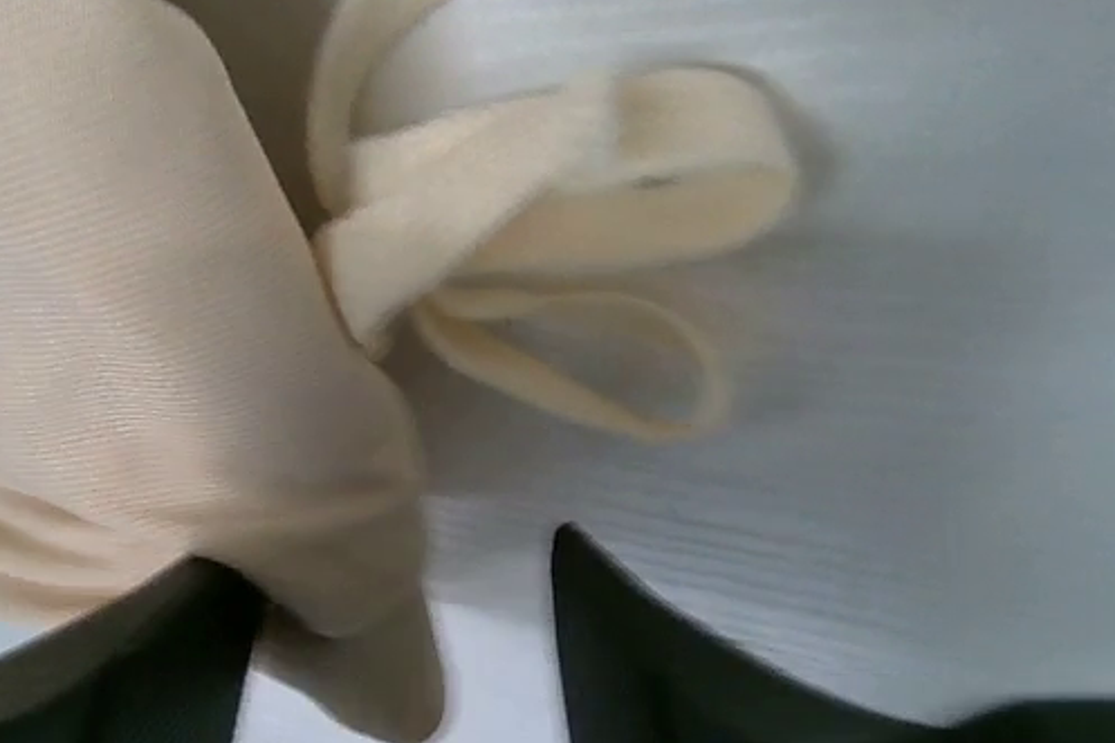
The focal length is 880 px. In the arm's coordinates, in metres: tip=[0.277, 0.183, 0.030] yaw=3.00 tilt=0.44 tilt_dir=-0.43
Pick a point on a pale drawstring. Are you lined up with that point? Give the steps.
Pale drawstring: at (481, 216)
Going straight down, the gripper lands at: (403, 535)
Offset right in the image ≈ 0.009 m
Offset up in the image ≈ 0.061 m
Image right, in the arm's axes = (cos(yaw), sin(yaw)) = (cos(3.00), sin(3.00)) = (-0.990, 0.141)
Image up, in the arm's axes = (-sin(yaw), cos(yaw)) = (-0.141, -0.990)
Move = offset right × image right + offset up × image up = 0.009 × (-0.990, 0.141) + 0.061 × (-0.141, -0.990) = (-0.018, -0.059) m
New position = tip + move = (0.277, 0.183) + (-0.018, -0.059) = (0.259, 0.124) m
Length of the move = √((-0.018)² + (-0.059)²) = 0.062 m
Lined up (within 0.02 m)? 0.062 ≥ 0.02, so no
